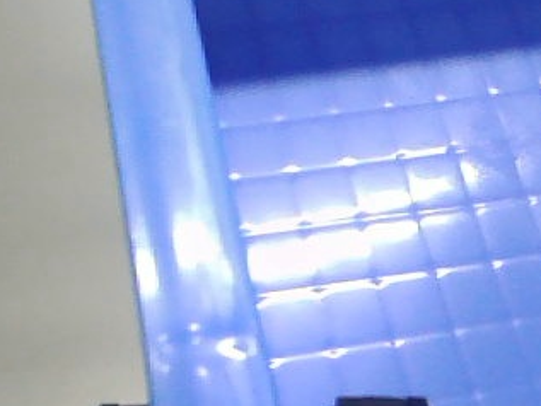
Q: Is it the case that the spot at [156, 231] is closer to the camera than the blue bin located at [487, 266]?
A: yes
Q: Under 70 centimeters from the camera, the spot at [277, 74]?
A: yes
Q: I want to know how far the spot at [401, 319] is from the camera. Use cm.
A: 27.6 centimeters
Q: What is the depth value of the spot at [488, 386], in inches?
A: 10.7 inches
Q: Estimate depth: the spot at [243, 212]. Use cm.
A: 29.3 centimeters
